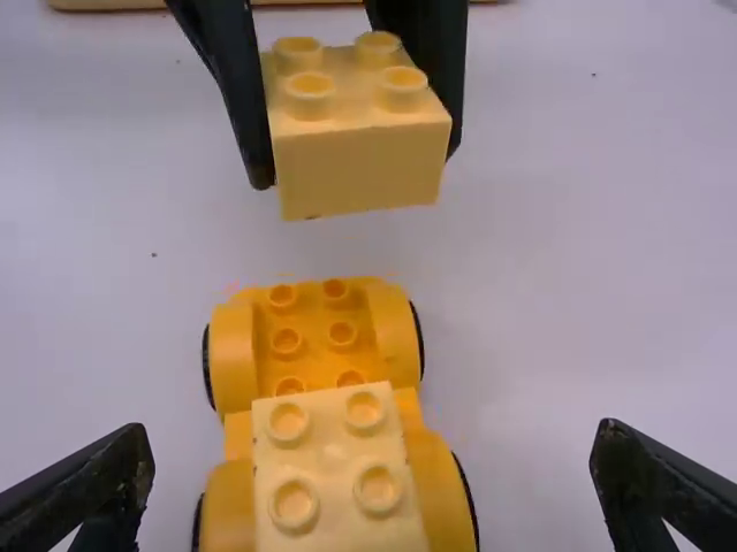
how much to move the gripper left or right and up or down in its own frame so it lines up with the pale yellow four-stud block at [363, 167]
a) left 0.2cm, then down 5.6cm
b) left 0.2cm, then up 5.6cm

b

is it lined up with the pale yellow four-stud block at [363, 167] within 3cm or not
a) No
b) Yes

a

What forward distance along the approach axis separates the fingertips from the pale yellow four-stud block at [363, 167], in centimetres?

1.0cm

